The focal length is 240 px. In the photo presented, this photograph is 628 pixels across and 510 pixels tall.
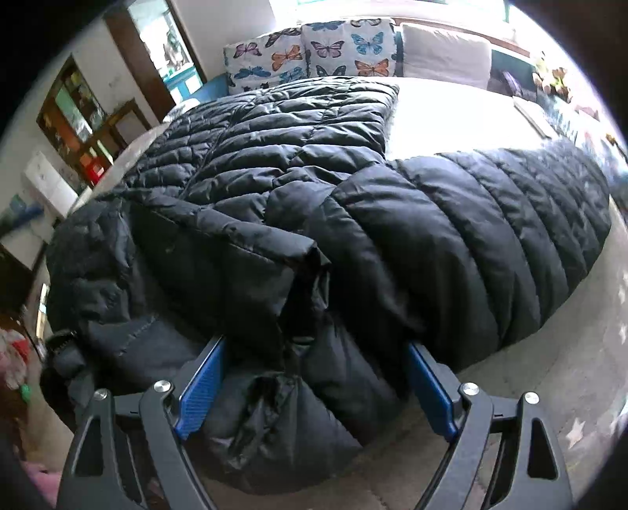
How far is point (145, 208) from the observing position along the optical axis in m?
0.131

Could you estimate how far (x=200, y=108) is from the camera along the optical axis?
1.105ft

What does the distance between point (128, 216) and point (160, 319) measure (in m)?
0.084

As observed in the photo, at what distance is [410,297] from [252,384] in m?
0.083

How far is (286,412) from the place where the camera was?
0.092 m

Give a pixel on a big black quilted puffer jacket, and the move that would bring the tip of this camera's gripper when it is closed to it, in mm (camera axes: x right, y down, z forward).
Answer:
[294,157], offset (-19, -130, 60)

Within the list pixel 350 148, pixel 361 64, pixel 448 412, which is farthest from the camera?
pixel 361 64

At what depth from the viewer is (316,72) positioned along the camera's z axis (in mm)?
1036

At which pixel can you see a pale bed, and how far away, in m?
[451,118], 0.236 m

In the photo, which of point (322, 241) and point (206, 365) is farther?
point (322, 241)

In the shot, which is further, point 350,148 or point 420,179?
point 350,148

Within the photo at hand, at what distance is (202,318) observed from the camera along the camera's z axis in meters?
0.124

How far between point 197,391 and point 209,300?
0.057m

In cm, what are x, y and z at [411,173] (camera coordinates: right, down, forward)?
(5.5, -5.5, 12.5)

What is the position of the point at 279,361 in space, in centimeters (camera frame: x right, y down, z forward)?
(-1.7, 4.4, 10.7)

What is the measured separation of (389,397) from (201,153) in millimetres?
304

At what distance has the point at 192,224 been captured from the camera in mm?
116

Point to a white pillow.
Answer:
(444, 51)

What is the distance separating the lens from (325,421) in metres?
0.090

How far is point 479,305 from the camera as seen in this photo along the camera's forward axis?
0.298 feet
